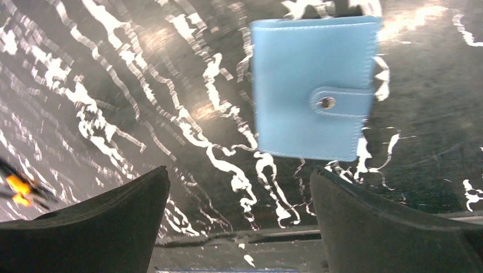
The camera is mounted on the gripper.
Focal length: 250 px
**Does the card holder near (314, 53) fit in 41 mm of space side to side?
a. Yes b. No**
b

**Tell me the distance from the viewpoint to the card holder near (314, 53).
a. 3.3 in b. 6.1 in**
b

